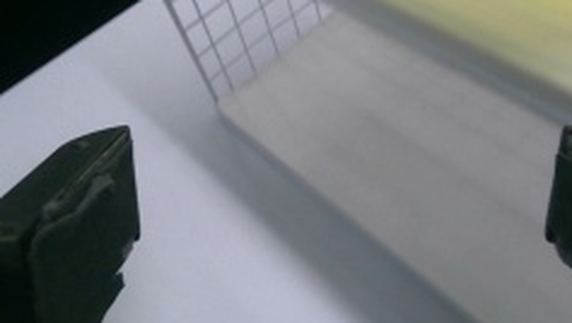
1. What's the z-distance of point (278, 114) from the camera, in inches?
15.5 in or so.
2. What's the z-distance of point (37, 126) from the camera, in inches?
18.6 in or so.
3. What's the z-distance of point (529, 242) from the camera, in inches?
11.6 in or so.
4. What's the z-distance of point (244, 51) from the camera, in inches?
17.8 in or so.
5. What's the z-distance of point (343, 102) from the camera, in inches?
15.2 in or so.
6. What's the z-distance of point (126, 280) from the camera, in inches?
14.3 in or so.
